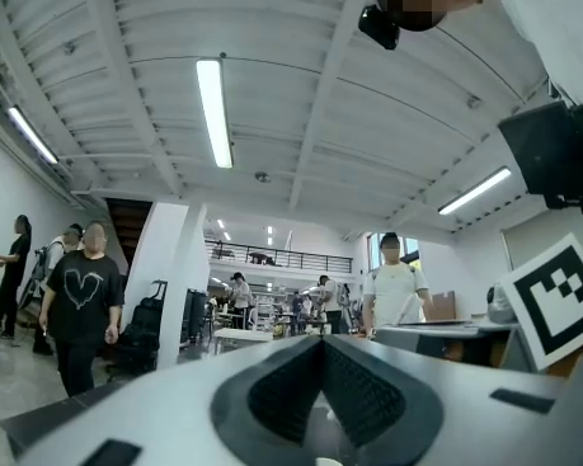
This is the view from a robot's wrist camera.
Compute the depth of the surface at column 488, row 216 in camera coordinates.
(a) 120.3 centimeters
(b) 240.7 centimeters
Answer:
b
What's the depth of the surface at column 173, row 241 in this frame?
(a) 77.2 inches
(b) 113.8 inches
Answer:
b
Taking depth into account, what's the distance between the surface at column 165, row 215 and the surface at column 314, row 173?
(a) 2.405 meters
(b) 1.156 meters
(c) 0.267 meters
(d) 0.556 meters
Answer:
a
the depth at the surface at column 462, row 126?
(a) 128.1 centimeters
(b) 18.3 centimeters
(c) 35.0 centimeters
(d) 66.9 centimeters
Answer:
a
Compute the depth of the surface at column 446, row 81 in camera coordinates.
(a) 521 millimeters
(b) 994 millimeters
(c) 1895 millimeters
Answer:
b
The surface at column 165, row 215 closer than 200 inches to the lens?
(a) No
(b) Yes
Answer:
b
